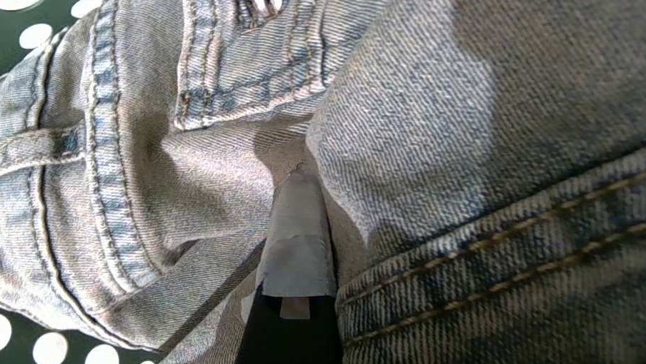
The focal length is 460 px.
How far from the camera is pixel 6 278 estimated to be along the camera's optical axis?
0.461 ft

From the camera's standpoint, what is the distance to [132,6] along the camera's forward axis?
13.1 centimetres

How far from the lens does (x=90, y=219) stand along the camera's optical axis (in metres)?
0.130

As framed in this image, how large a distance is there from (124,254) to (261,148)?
0.052 metres

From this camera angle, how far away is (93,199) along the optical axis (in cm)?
12.8

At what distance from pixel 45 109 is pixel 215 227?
6.5 centimetres

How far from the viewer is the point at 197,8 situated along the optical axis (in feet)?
0.406

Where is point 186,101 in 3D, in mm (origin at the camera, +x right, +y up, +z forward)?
(-37, 22, 123)

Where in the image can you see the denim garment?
[440,99]

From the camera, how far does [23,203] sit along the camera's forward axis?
0.134 meters

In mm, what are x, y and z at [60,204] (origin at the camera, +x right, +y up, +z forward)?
(-79, -7, 132)

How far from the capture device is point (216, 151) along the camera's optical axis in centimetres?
12.1

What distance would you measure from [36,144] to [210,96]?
0.189ft

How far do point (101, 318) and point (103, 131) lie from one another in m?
0.058

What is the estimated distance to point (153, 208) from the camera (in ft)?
0.420
